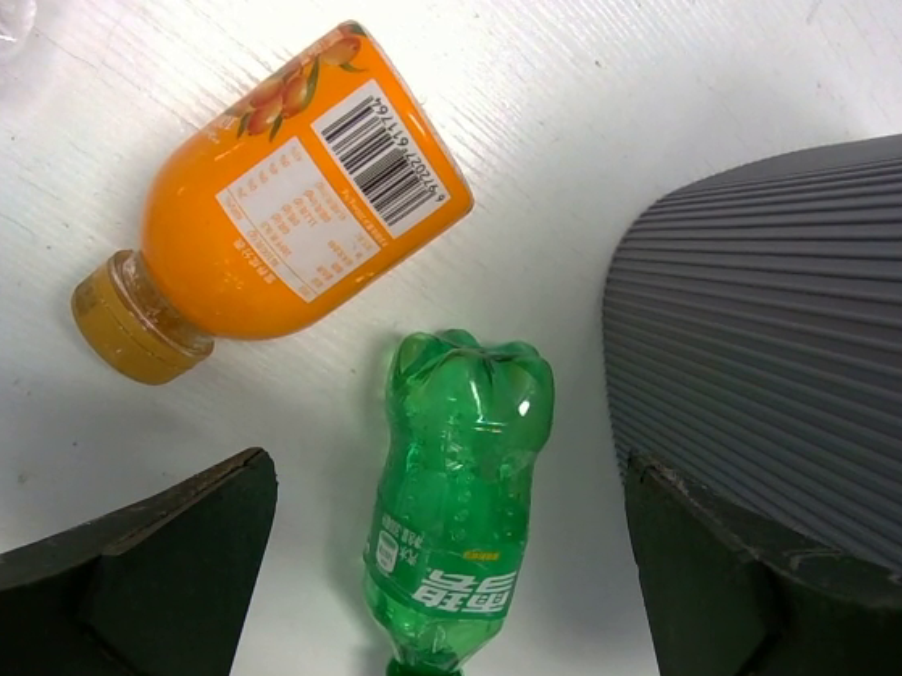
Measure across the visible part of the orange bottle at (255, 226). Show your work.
Real size ≈ 5.9 cm
Edges: (193, 138), (320, 317)
Size in the image = √((320 - 193)² + (317 - 138)²) = 219 px
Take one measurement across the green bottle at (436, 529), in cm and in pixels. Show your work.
Real size ≈ 5.6 cm
Edges: (374, 521), (525, 542)
Size in the image = √((525 - 374)² + (542 - 521)²) = 152 px
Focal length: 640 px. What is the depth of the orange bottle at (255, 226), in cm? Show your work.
Depth = focal length × real size / size in the image = 640 × 5.9 / 219 = 17.2 cm
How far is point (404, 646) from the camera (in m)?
0.23
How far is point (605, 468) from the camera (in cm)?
30.2
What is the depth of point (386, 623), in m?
0.23
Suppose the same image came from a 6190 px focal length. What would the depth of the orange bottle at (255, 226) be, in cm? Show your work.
Depth = focal length × real size / size in the image = 6190 × 5.9 / 219 = 166.8 cm
